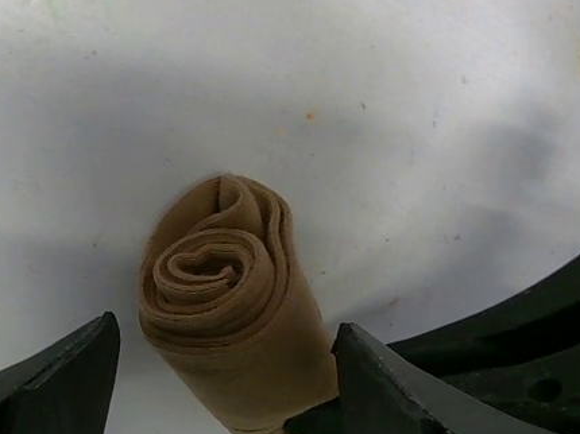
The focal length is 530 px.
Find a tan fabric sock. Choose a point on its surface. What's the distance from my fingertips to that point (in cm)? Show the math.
Where the fingertips would meet: pixel (226, 331), depth ≈ 14.9 cm
Tan fabric sock: pixel (229, 313), depth ≈ 14.8 cm
Forward = object depth − fingertip depth = 14.8 − 14.9 = -0.1 cm
Right of the fingertips ≈ 0.1 cm
Down from the fingertips ≈ -0.5 cm
Distance = √(forward² + right² + down²) = √((-0.1)² + 0.1² + (-0.5)²) = 0.5 cm
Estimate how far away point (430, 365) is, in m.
0.17
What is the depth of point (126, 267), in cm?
17.1
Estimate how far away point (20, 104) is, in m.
0.14
